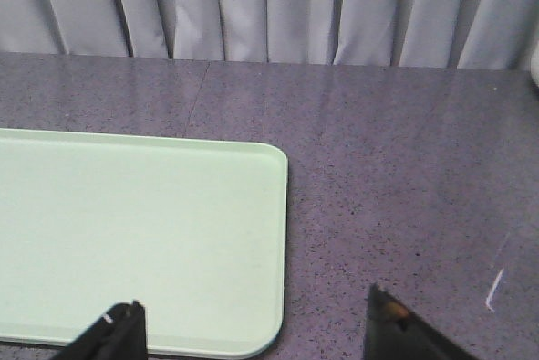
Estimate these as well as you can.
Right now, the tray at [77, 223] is thirty-three centimetres from the gripper tips.
